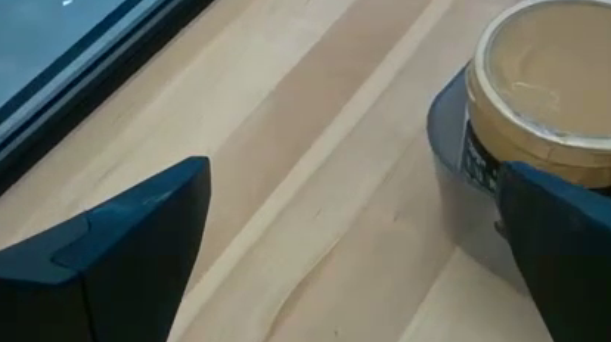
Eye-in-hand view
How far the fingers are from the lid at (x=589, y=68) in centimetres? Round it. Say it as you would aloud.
Eight centimetres
